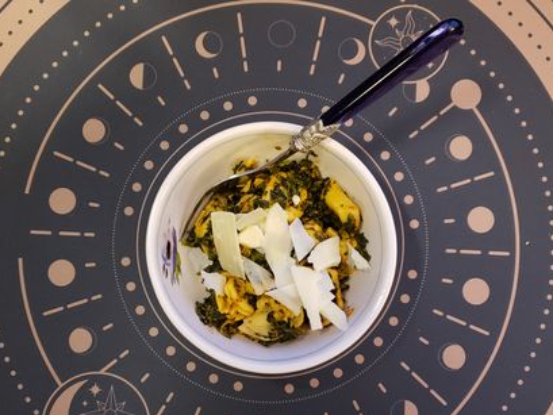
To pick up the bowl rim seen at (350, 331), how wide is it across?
14.1 cm
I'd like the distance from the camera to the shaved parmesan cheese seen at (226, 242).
52.4 cm
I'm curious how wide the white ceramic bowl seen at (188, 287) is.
14.2 cm
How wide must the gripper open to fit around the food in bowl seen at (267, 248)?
11.0 cm
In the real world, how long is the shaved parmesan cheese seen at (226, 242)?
3.8 cm
